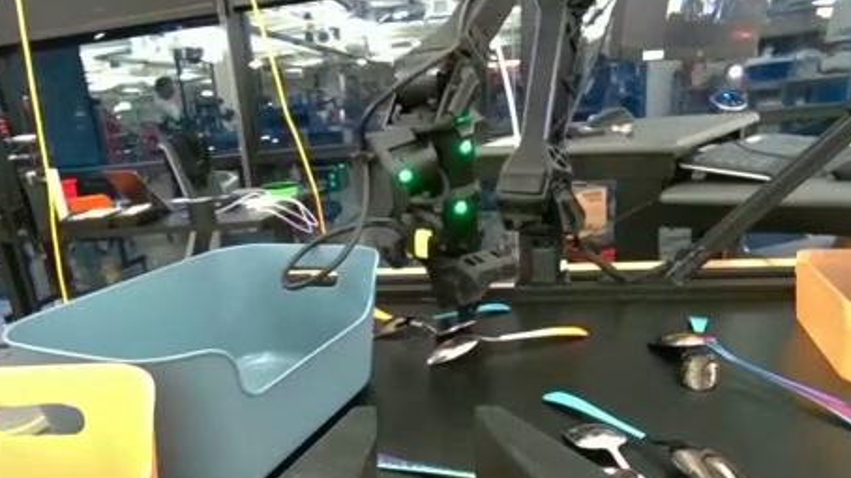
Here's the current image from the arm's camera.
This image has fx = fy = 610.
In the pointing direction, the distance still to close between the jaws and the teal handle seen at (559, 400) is 34.4 centimeters.
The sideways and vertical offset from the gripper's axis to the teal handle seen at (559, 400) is 14.4 centimeters to the right and 16.9 centimeters down.
